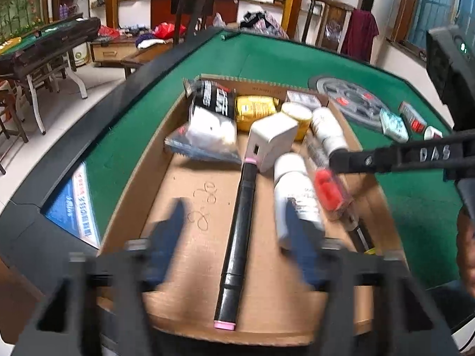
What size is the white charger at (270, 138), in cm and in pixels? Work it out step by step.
True size ≈ 6.3 cm
Edges: (258, 169), (281, 111)
Size in the image = √((281 - 258)² + (169 - 111)²) = 62 px
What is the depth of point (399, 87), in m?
0.597
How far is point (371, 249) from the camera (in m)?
0.138
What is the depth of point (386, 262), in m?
0.061
